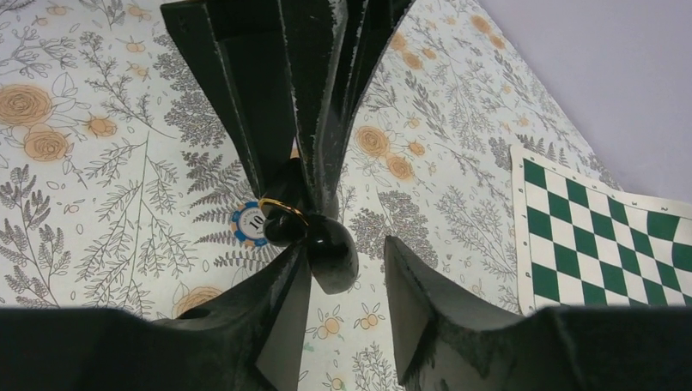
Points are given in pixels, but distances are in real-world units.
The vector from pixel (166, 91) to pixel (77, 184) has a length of 11.3 cm.
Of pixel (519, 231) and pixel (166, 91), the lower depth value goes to pixel (166, 91).
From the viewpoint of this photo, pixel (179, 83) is 34.7 cm away.
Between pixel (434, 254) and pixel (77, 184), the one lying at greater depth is pixel (434, 254).
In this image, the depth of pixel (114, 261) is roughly 26.3 cm.
